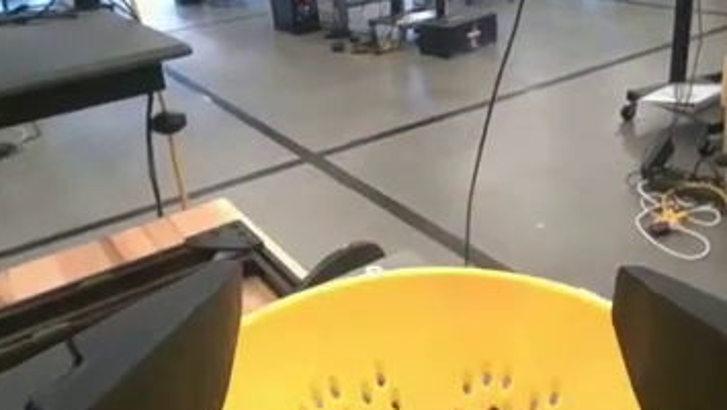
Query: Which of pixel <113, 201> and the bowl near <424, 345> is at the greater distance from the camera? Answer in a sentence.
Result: Depth comparison of pixel <113, 201> and the bowl near <424, 345>: the farther is pixel <113, 201>.
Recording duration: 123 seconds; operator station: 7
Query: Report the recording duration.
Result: The recording duration is 123 seconds.
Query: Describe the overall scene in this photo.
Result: The view looks across an indoor workspace with a grey floor crossed by dark lines. A yellow object with small holes fills the bottom of the view between two dark gripper fingers, and a wooden surface and a dark tabletop are on the left. Cables and dark equipment sit on the floor in the background.
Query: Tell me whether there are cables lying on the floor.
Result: Yes, there are.
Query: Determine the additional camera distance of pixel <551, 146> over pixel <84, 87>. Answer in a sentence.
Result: From the viewpoint, pixel <551, 146> is farther than pixel <84, 87> by approximately 2.09 meters.
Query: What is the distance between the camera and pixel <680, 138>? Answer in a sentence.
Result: The distance between the camera and pixel <680, 138> comes out to 2.74 meters.
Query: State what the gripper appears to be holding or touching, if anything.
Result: A yellow, rounded object with small holes, like a colander, is between the gripper's fingers.
